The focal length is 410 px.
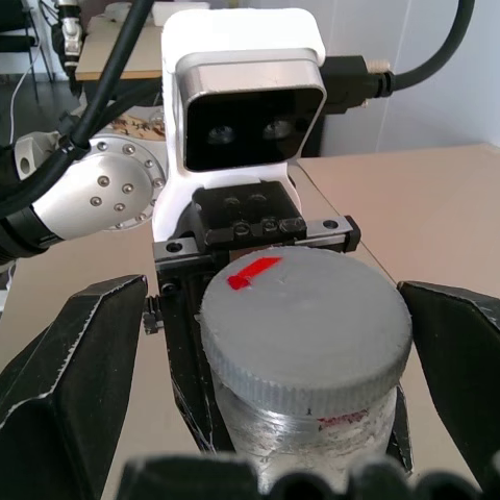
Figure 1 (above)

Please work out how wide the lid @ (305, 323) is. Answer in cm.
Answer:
4.4 centimetres
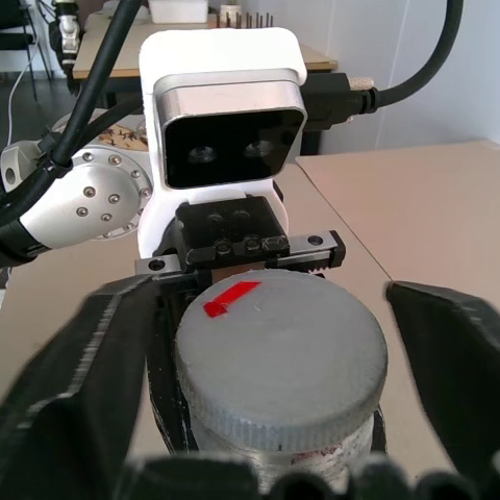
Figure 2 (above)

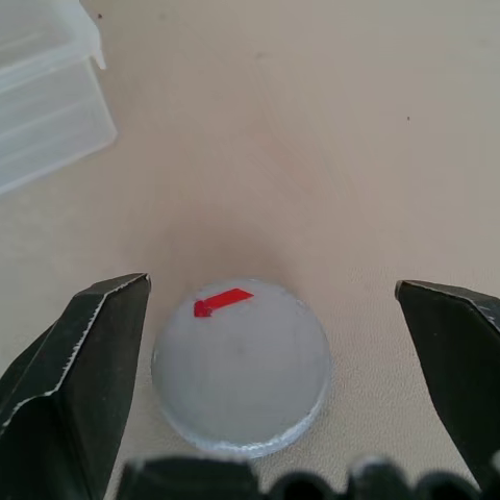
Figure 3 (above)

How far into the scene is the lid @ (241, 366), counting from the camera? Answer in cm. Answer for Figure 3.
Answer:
10.1 centimetres
